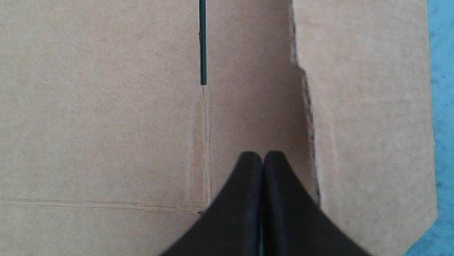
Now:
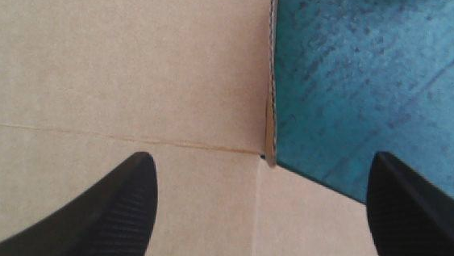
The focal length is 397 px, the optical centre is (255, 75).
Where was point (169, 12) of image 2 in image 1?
[78, 238]
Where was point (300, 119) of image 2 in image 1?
out of view
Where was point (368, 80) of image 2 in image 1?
out of view
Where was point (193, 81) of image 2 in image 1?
out of view
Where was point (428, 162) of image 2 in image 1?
out of view
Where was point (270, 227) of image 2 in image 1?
out of view
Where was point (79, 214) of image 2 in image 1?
on the gripper
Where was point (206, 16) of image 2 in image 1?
[122, 243]
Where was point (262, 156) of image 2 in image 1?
out of view
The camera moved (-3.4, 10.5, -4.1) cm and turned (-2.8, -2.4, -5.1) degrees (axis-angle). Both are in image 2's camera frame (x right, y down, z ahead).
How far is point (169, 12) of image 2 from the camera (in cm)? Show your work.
Match in image 1: (78, 238)
Lens distortion: small
Without the rotation = (78, 238) rotated by (2.8, 2.4, 5.1) degrees = (88, 198)
Disparity in y = 198 - 12 = 186 px
Pixels from centre = 198 - 75 = 123 px
Depth = (focal length * move down - pixels from centre * move ahead) / disparity = (397 * 10.5 - 123 * (-4.1)) / 186 = (4168.5 - (-504.3)) / 186 = 4672.8 / 186 = 25.1 cm
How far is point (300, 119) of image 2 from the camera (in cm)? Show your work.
Match in image 1: out of view, so can't triangulate
Depth ~ 23.4 cm
